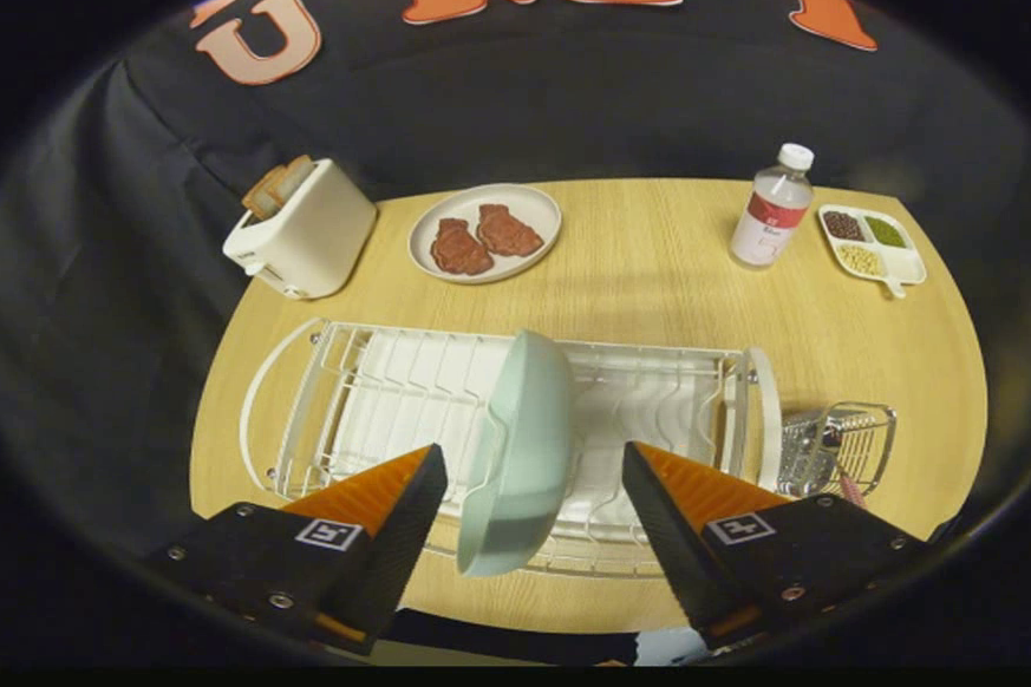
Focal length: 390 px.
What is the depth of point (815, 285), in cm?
33.9
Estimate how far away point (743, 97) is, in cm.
38.0
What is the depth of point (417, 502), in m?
0.110
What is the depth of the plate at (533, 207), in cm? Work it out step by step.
Physical size ≈ 19.9 cm
Edges: (410, 253), (560, 215)
Size in the image = √((560 − 410)² + (253 − 215)²) = 155 px
Distance = focal length × physical size / size in the image = 390 × 19.9 / 155 = 50.1 cm
